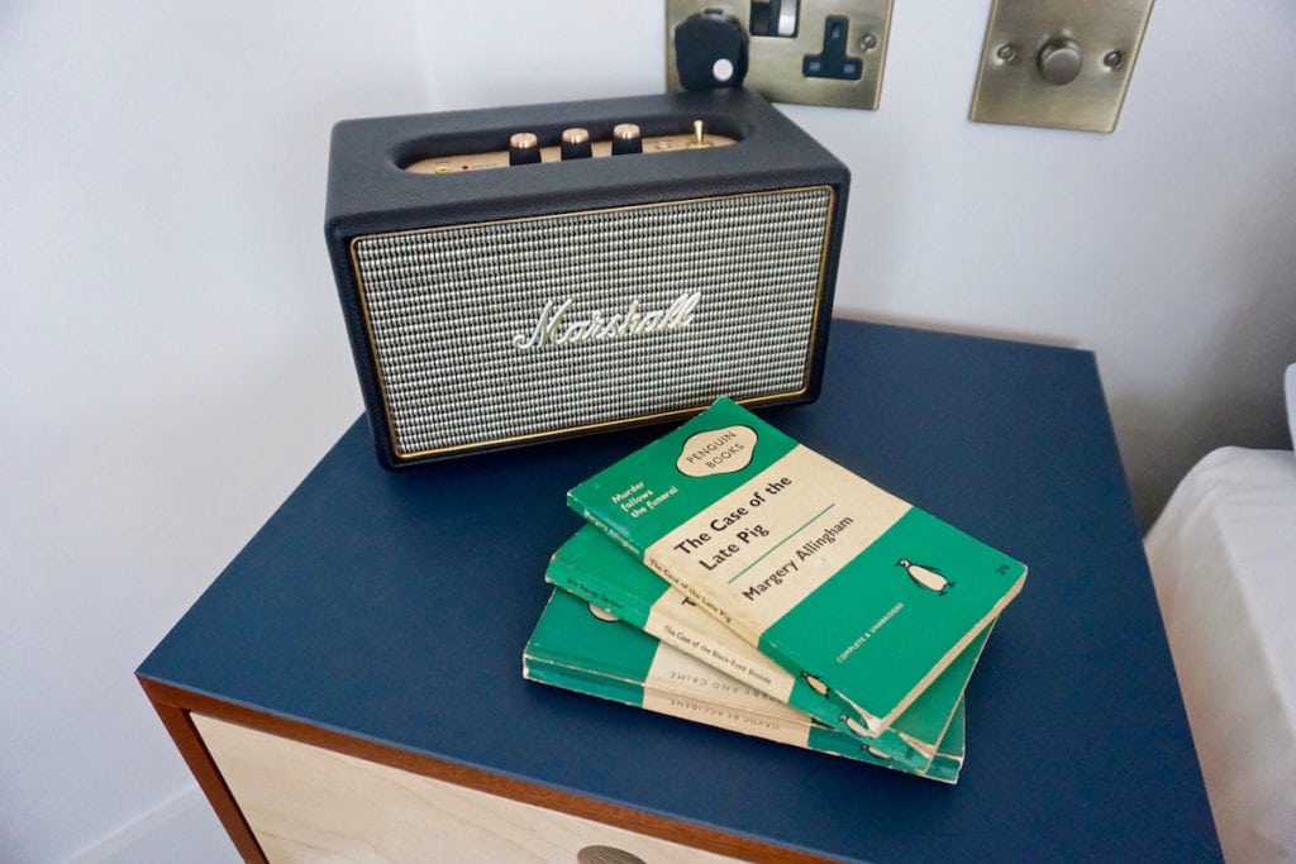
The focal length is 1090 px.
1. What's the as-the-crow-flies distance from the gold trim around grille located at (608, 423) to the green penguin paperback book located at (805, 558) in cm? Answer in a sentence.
In the real scene, the gold trim around grille located at (608, 423) and the green penguin paperback book located at (805, 558) are separated by 15.1 centimeters, point to point.
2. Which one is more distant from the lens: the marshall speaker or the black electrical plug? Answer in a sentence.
Of the marshall speaker and the black electrical plug, the one farther from the camera is the black electrical plug.
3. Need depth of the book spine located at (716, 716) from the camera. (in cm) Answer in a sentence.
The distance from the camera to the book spine located at (716, 716) comes out to 46.0 centimeters.
